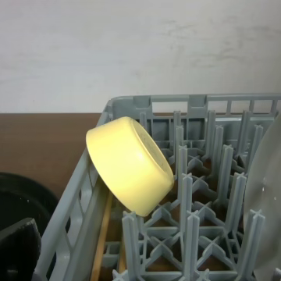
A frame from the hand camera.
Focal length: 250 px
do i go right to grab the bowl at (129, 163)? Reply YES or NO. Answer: NO.
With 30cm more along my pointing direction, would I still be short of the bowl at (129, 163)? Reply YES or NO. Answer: NO.
